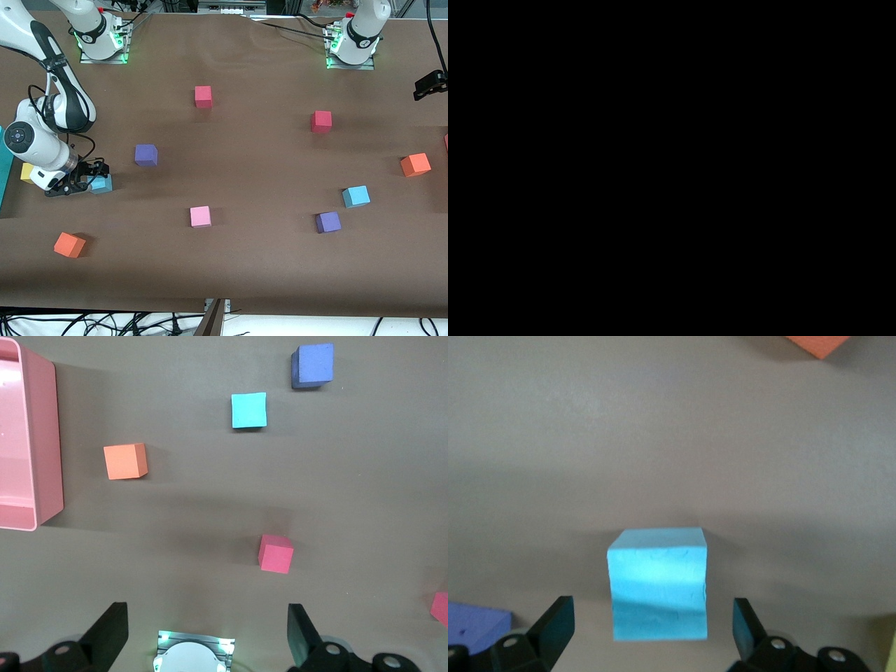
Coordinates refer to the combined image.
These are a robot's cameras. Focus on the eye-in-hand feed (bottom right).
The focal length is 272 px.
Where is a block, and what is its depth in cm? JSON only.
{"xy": [658, 581], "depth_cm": 16.6}
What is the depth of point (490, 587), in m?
0.232
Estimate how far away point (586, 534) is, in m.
0.222
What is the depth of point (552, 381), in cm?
20.7
